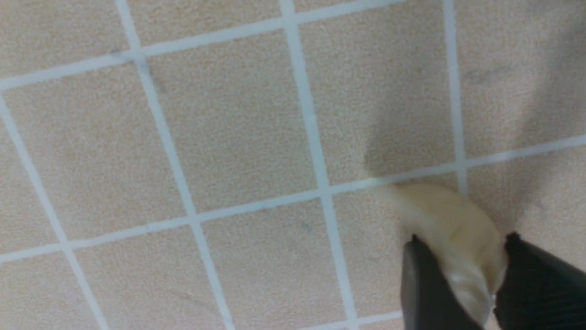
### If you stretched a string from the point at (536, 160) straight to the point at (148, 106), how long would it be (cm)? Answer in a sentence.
The point at (536, 160) and the point at (148, 106) are 11.3 centimeters apart.

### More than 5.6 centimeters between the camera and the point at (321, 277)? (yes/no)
yes

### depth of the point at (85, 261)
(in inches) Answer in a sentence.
The point at (85, 261) is at a depth of 5.1 inches.

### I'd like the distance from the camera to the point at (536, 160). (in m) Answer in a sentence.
The camera sees the point at (536, 160) at a depth of 0.124 meters.

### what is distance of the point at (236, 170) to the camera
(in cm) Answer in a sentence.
The distance from the camera to the point at (236, 170) is 12.1 centimeters.

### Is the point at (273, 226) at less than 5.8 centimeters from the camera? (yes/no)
no

